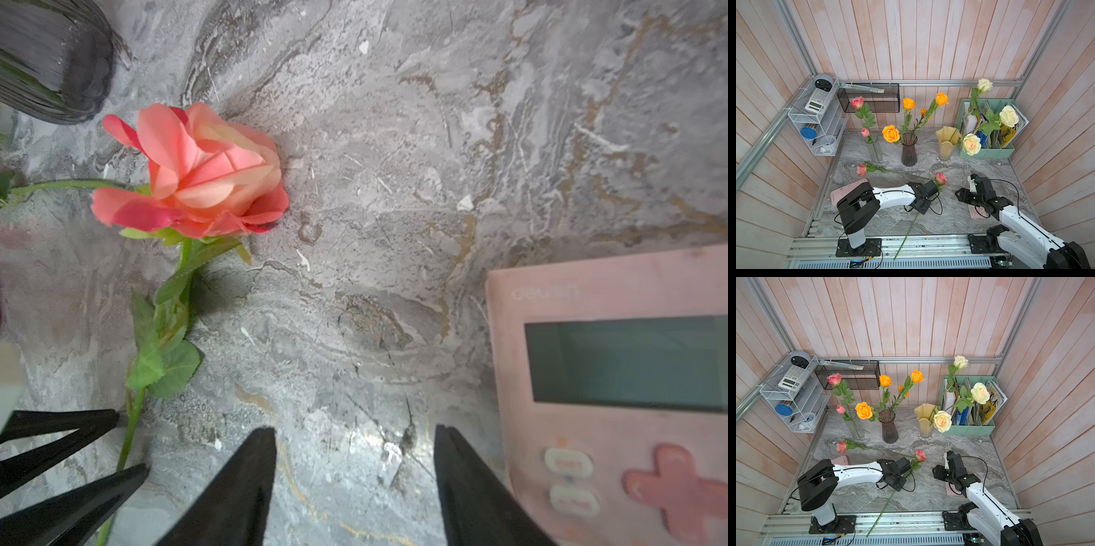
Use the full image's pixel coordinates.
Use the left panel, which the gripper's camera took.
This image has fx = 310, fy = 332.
> Which is further off, the spot at [562, 520] or the spot at [273, 353]?
spot at [273, 353]
> camera-to-spot at [311, 36] minus camera-to-pink calculator at [646, 368]? [centimetres] Number only.
7.3
> How far would I have to move to get from the pink calculator at [646, 368] to the spot at [265, 506] in a straight line? [centimetres] Number only.
11.4
> what depth is the spot at [277, 262] at
[centimetres] Number only.
16.8
> Let me check the distance from the spot at [277, 262] to the spot at [311, 36]. [centimetres] Number only.
11.4
> Work out how far the spot at [611, 131] is from the spot at [273, 353]. [centimetres] Number only.
17.1
> How far off is the spot at [631, 140] from the spot at [562, 520]? [centimetres] Number only.
11.4
> What's the camera's distance to the spot at [265, 506]? [centimetres] Number only.
8.7
